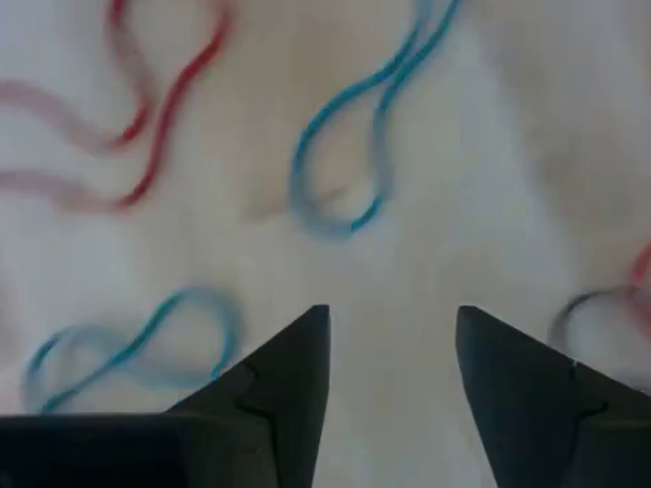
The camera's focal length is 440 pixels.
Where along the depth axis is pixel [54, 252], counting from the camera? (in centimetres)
16 centimetres
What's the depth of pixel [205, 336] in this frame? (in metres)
0.15 metres
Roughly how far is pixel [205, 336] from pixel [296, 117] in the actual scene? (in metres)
0.08 metres
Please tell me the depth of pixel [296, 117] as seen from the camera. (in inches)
6 inches
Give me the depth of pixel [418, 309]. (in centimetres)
13 centimetres
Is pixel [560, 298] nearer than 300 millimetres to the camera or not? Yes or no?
Yes
